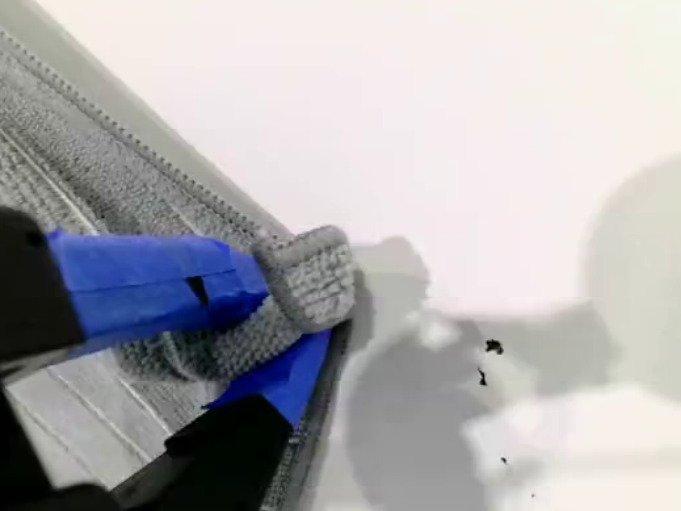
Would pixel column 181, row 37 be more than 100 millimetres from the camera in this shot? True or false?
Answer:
True
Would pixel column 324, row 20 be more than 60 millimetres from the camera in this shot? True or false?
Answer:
True
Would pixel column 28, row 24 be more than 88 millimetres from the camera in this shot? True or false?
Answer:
True
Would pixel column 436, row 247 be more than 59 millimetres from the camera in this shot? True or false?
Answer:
True
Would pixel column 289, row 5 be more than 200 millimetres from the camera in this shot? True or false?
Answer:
False
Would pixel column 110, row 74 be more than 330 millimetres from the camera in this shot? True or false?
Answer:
False
